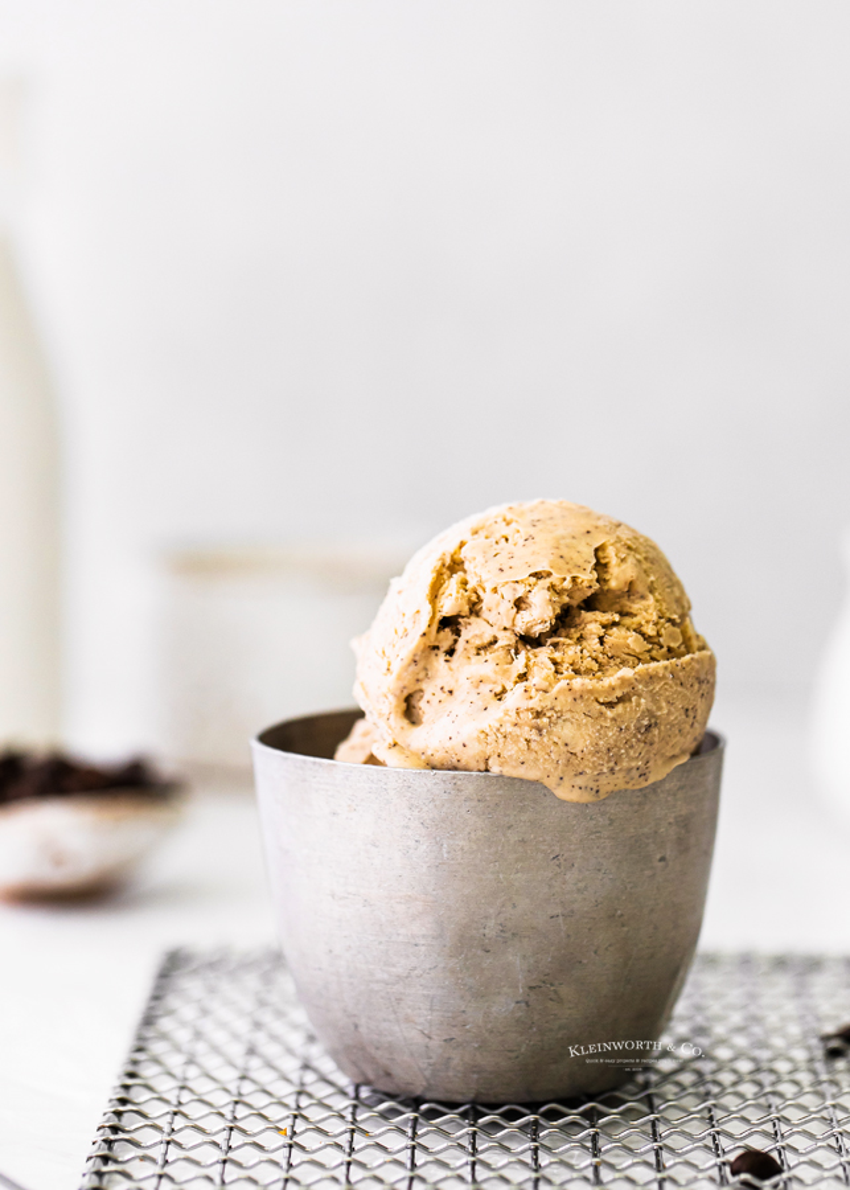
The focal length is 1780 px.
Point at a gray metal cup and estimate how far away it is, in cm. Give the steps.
Position in the image: (483, 918)
Edge pixels: (269, 870), (689, 957)
Size in the image = sqrt((689 - 269)**2 + (957 - 870)**2) = 429 px
True size ~ 7.2 cm
Distance = focal length * true size / size in the image = 1780 * 7.2 / 429 = 29.9 cm
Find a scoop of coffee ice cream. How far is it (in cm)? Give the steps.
Position in the image: (536, 656)
Edge pixels: (356, 651), (713, 656)
Size in the image = sqrt((713 - 356)**2 + (656 - 651)**2) = 357 px
True size ~ 6.1 cm
Distance = focal length * true size / size in the image = 1780 * 6.1 / 357 = 30.4 cm
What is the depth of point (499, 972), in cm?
29.5
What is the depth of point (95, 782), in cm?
44.7
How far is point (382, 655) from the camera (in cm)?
31.1
